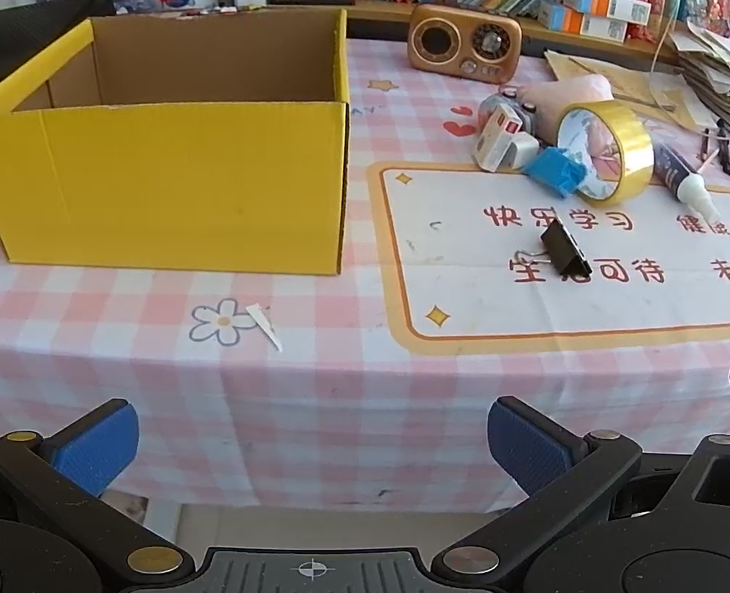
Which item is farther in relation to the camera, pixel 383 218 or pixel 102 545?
pixel 383 218

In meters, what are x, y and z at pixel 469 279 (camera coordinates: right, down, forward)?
(0.070, -0.011, 0.355)

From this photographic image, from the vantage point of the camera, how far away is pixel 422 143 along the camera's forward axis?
488 millimetres

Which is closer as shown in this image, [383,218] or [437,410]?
[437,410]

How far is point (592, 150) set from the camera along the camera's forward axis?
443 mm

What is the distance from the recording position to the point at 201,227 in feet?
1.027

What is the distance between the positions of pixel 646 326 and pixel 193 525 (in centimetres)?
88.5

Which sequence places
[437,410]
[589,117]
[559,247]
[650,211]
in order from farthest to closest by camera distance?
[650,211] → [589,117] → [559,247] → [437,410]

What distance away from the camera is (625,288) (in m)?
0.361

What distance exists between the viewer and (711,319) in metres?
0.346

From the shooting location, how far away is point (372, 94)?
567 millimetres

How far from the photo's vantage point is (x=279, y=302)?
0.325 metres

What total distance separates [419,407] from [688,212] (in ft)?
1.138

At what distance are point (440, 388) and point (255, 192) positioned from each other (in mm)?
153

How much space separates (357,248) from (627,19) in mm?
702

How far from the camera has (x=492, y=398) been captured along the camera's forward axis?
30.8 centimetres

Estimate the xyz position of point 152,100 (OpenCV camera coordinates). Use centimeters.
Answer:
(-20.1, -18.7, 46.3)

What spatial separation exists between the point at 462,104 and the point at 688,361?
0.376 meters

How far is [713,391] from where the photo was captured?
0.324m

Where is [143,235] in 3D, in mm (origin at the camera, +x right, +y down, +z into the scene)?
(-138, -38, 315)

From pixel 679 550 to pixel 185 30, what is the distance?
0.493 meters

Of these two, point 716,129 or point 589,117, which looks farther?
point 716,129

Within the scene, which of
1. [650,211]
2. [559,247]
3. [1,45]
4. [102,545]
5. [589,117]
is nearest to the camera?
[102,545]
